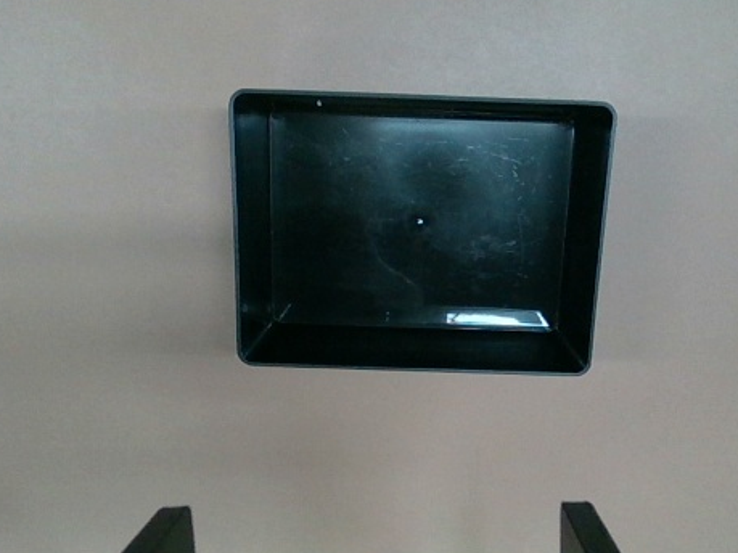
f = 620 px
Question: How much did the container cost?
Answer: I can't tell its price from the photo.

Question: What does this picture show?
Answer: It shows an empty black tray on a plain beige surface, with two dark gripper fingertips at the bottom edge.

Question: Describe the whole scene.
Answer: An empty black rectangular tray with raised sides and rounded corners sits on a plain beige surface, seen from above. Its shiny bottom has scratches and a bright reflection near one edge. The tips of two dark gripper fingers show at the bottom of the photo.

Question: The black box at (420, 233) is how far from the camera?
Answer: ~63.6 cm.

